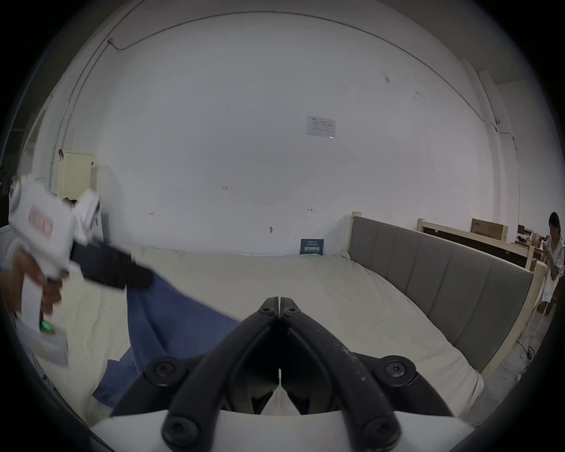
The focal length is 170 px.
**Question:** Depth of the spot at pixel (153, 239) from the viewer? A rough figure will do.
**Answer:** 1107 mm.

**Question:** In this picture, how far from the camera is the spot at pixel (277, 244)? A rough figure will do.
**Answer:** 1209 mm.

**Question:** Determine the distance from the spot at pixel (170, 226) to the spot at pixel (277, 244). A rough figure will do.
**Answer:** 845 mm.

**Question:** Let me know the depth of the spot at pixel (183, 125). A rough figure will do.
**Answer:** 988 mm.

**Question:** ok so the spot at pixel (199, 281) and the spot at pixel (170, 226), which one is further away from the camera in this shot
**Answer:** The spot at pixel (170, 226).

